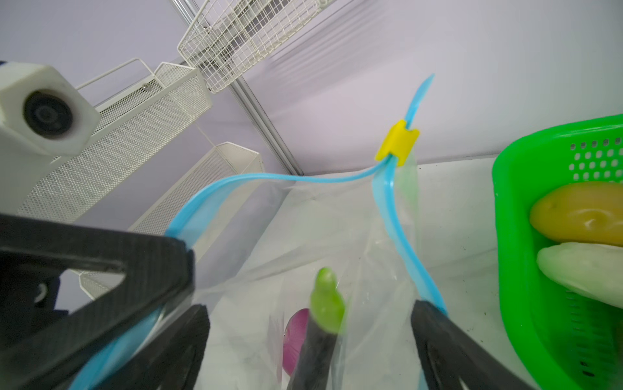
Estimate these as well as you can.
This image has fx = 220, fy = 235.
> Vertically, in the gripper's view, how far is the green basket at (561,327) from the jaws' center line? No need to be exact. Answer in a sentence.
The green basket is 4 inches down.
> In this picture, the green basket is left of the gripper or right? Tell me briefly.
Should be right.
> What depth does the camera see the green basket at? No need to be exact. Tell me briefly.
8 inches, roughly.
